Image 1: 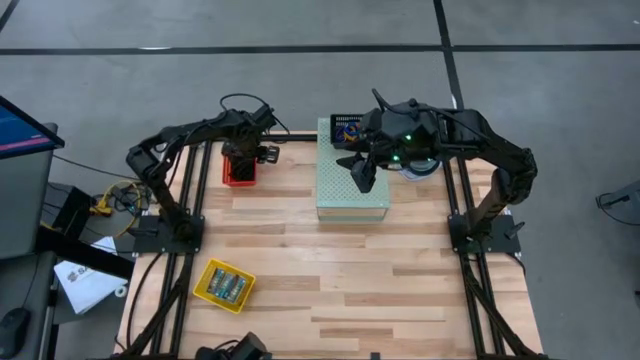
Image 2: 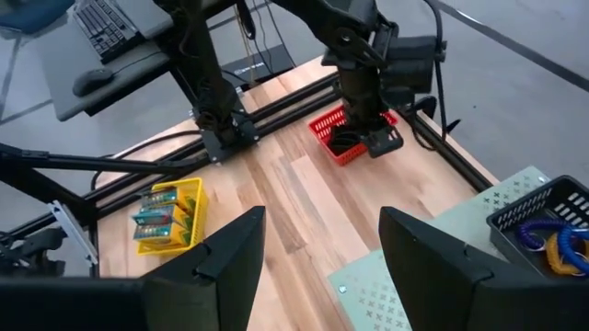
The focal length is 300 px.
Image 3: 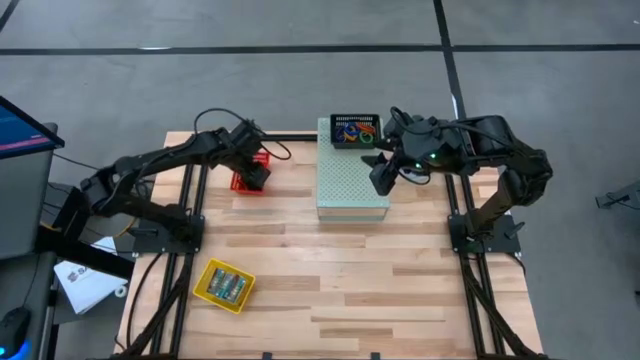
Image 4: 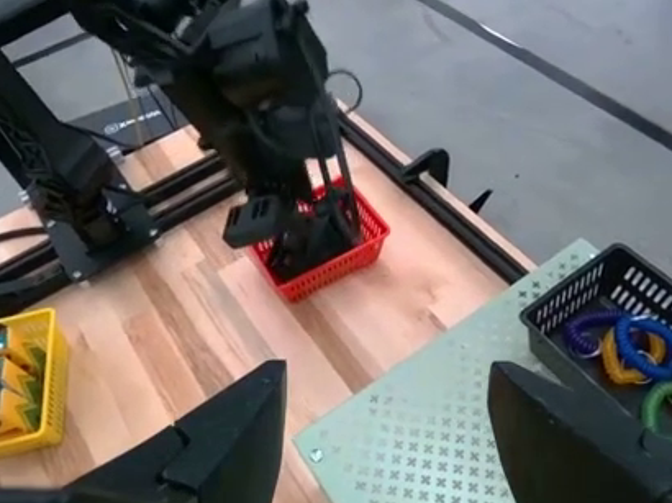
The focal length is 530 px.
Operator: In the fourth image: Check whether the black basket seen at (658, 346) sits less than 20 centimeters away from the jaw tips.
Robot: Nope.
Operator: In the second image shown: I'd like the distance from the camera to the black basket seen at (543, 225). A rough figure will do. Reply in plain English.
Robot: In camera coordinates, the black basket seen at (543, 225) has a depth of 35 centimeters.
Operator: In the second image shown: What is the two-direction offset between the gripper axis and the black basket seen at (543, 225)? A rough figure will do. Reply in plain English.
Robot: To face the black basket seen at (543, 225) head-on, the hand should translate 28 centimeters right and 13 centimeters down.
